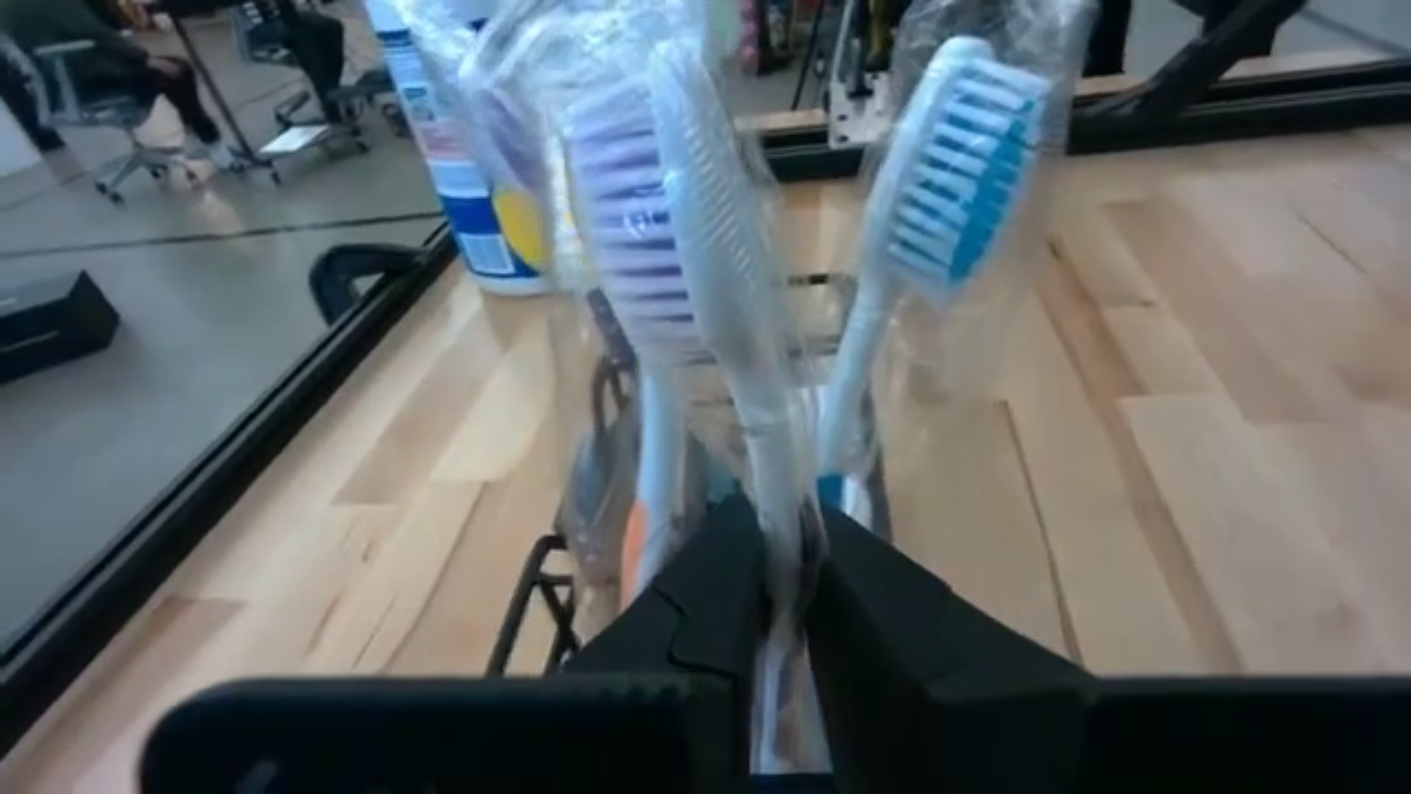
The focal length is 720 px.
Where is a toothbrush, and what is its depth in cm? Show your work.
Location: (673, 228)
Endpoints: (622, 76), (797, 601)
Size in pixels = √((797 - 622)² + (601 - 76)²) = 553 px
Real size ≈ 7.1 cm
Depth = focal length · real size / size in pixels = 720 · 7.1 / 553 = 9.2 cm
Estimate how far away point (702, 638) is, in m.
0.064
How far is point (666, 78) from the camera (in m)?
0.090
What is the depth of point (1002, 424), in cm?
28.9
